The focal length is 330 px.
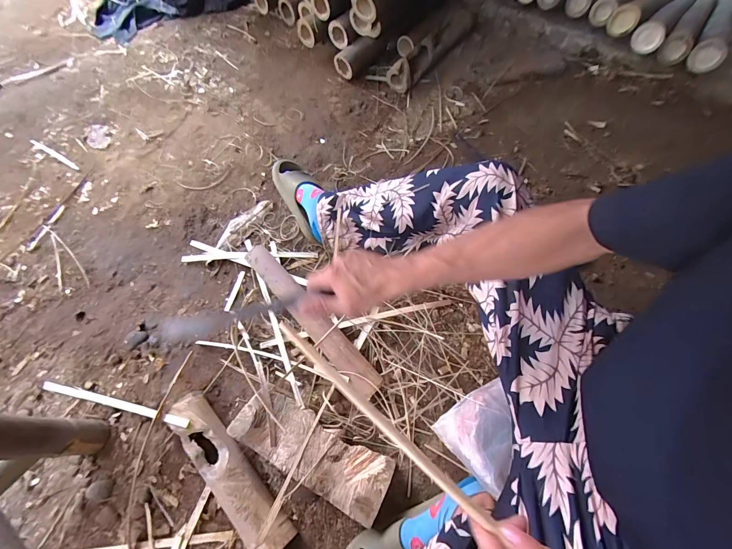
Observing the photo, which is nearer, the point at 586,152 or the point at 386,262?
the point at 386,262

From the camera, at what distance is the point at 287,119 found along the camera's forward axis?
3.304ft

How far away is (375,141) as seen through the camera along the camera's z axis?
997 mm

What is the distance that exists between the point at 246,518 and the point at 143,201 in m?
0.80

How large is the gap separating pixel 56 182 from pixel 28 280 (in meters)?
0.31

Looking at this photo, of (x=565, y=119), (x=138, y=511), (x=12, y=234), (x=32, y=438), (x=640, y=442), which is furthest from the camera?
(x=565, y=119)

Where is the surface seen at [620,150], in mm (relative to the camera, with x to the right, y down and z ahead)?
(739, -360, 958)

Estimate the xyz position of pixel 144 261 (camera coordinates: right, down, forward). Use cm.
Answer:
(-55.1, -3.2, 82.2)

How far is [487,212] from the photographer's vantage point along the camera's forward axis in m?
0.51

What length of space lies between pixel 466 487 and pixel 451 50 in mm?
1325

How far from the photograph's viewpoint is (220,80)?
110.5 centimetres

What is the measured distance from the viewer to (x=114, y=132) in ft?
3.30

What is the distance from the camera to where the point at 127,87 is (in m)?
1.09

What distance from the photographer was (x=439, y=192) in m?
0.58

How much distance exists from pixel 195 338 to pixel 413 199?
1.824 ft

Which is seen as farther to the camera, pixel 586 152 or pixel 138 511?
pixel 586 152

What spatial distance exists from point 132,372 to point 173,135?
700mm

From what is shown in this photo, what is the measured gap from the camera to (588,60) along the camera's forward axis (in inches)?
44.23

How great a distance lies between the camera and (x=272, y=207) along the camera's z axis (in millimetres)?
870

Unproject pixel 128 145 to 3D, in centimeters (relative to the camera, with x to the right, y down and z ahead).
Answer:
(-70.2, -38.3, 97.7)

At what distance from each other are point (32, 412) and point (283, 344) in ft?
1.64

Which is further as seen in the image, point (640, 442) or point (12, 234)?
point (12, 234)

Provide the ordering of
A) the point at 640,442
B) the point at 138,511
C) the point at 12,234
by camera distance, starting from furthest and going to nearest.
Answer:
1. the point at 12,234
2. the point at 138,511
3. the point at 640,442
